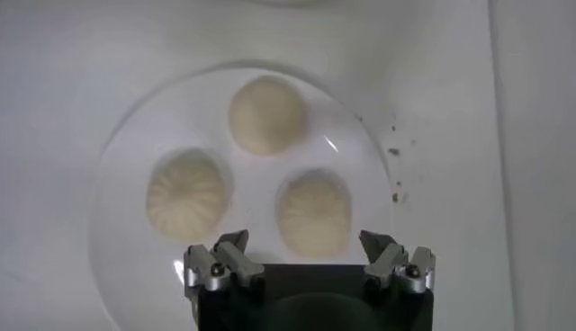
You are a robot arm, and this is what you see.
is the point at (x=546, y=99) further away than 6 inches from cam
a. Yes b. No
a
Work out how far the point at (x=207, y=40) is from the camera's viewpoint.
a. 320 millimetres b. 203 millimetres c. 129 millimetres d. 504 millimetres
a
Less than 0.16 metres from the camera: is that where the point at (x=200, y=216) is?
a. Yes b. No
b
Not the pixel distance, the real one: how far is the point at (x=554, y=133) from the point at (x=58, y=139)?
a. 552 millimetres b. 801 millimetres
a
